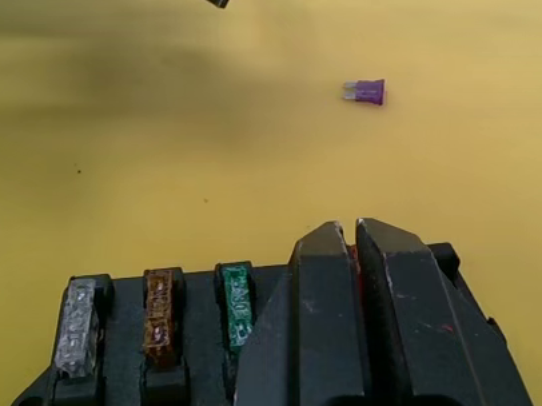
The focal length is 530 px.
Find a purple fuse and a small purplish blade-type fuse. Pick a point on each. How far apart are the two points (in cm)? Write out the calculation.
Purple fuse: at (361, 91), depth: about 22.6 cm
Small purplish blade-type fuse: at (76, 351), depth: about 9.8 cm
Gap across the image: about 9.9 cm
Depth gap = 22.6 - 9.8 = 12.8 cm
Straight-line distance = sqrt(gap across the image^2 + depth gap^2) = sqrt(9.9^2 + 12.8^2) = 16.2 cm
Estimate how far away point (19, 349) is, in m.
0.12
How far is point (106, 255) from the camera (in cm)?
14.4
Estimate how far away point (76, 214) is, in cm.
15.5
